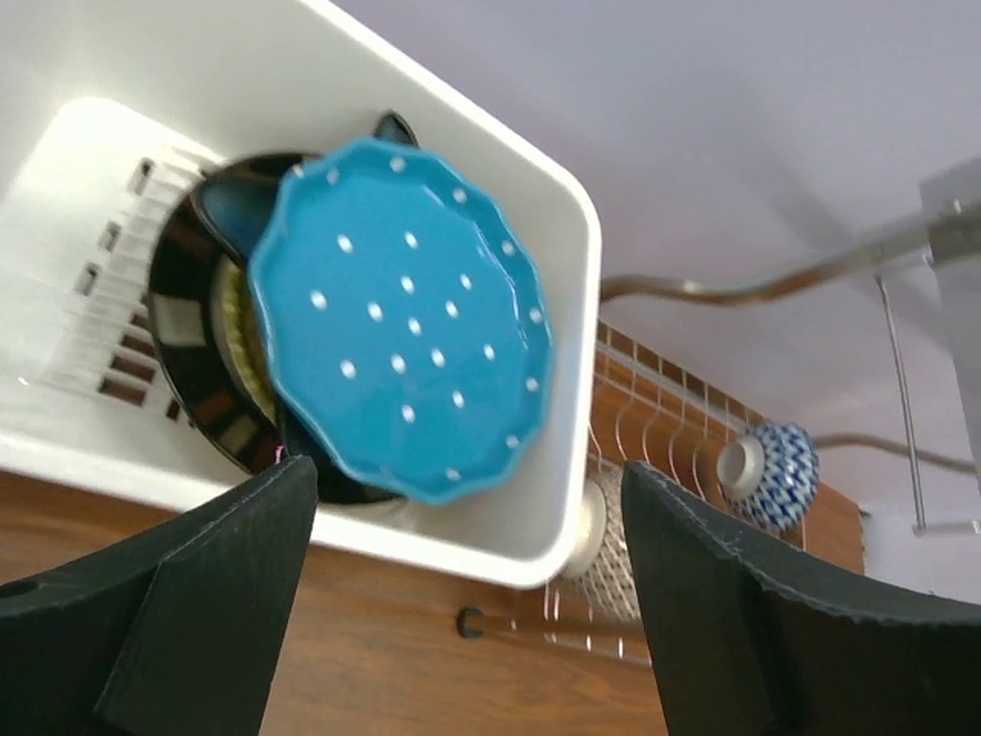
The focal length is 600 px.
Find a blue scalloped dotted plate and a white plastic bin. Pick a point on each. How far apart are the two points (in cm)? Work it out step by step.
Blue scalloped dotted plate: at (396, 290), depth ≈ 32.6 cm
White plastic bin: at (124, 95), depth ≈ 37.4 cm
Difference across the image ≈ 22.4 cm
Depth difference = 37.4 - 32.6 = 4.8 cm
Distance = √(difference across the image² + depth difference²) = √(22.4² + 4.8²) = 22.9 cm
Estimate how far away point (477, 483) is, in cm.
32.1
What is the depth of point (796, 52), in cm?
34.5
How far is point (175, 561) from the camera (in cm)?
8.3
